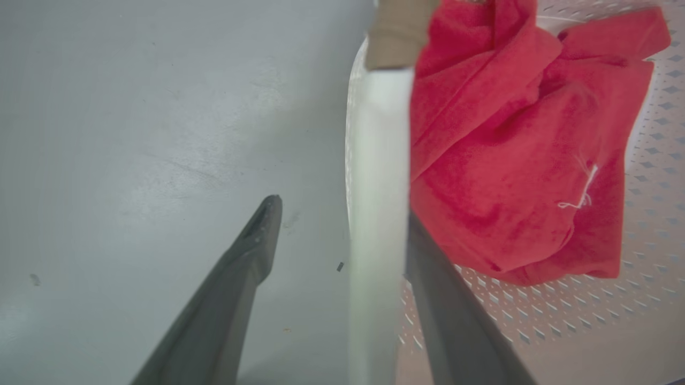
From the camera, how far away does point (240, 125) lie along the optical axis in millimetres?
220

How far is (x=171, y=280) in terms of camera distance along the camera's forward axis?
0.27 meters

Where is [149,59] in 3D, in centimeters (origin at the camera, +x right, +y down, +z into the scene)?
(-15.1, -9.9, 20.2)

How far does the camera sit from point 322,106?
0.22 m

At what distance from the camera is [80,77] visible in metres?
0.20

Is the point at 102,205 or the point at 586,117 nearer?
the point at 586,117

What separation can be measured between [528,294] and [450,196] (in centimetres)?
13.5

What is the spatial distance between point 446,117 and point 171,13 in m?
0.21

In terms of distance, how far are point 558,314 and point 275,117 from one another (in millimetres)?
279

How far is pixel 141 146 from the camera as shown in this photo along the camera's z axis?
224 mm

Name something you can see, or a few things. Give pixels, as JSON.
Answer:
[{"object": "white handle", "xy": [378, 160]}]

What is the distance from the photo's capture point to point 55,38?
0.633 feet

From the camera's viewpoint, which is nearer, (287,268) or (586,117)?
(586,117)

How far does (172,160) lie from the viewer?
0.749 ft

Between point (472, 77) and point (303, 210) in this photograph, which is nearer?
point (472, 77)

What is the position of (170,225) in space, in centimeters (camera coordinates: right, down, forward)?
(-16.4, 4.0, 24.9)

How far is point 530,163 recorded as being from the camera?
152mm

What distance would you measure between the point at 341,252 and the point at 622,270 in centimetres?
25.7
